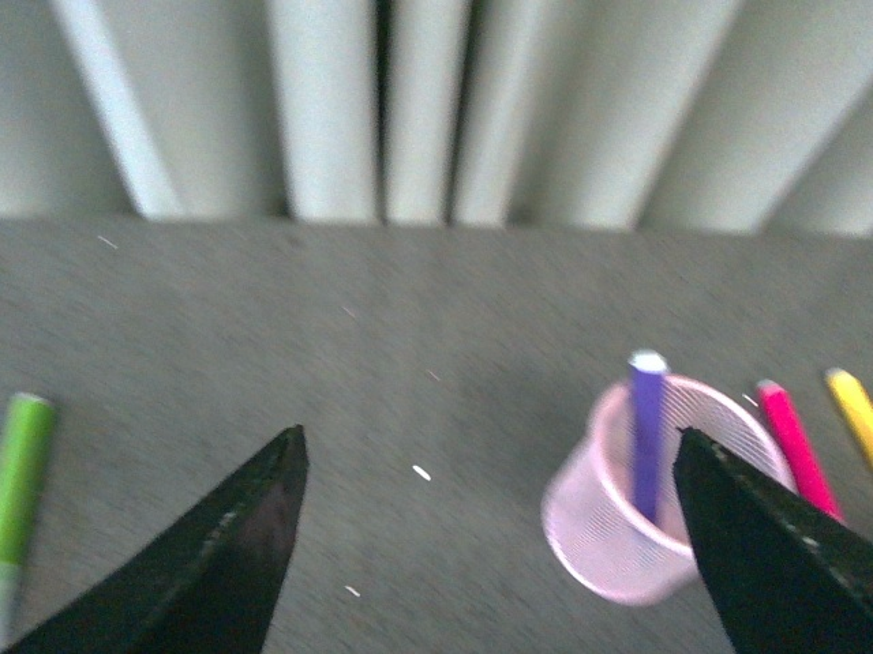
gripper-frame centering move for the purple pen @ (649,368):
Right by 9.0 centimeters, down by 6.9 centimeters.
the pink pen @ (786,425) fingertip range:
37.8 centimeters.
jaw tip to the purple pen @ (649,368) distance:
17.4 centimeters.
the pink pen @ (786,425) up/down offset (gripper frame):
Down by 18.1 centimeters.
